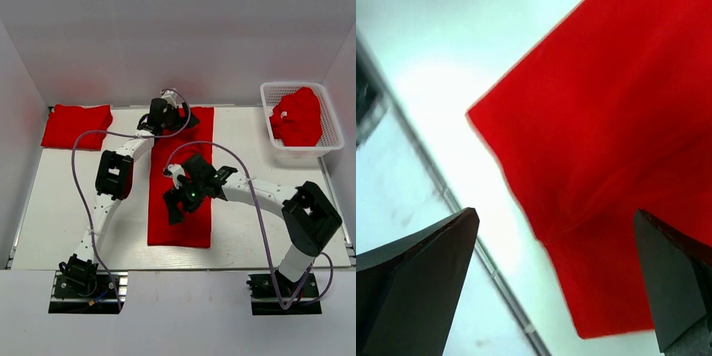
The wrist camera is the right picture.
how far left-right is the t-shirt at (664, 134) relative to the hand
64 mm right.
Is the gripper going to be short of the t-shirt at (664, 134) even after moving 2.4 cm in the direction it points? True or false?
True.
